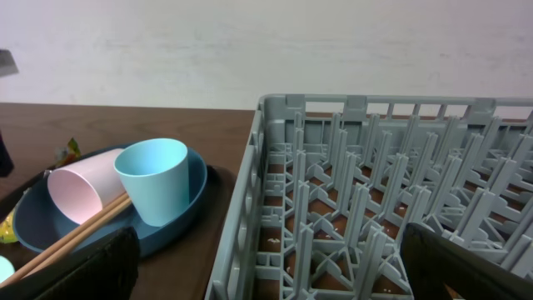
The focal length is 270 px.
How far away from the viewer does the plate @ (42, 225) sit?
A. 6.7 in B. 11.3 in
B
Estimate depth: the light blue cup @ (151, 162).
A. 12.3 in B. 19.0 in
A
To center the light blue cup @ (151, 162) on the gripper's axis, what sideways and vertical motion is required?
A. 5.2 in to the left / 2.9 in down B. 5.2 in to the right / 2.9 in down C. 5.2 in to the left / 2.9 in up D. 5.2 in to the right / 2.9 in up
A
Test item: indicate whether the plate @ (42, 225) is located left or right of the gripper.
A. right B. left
B
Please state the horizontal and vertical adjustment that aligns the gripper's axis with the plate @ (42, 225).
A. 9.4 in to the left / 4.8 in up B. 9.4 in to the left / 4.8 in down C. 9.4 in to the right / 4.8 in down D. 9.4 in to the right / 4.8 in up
B
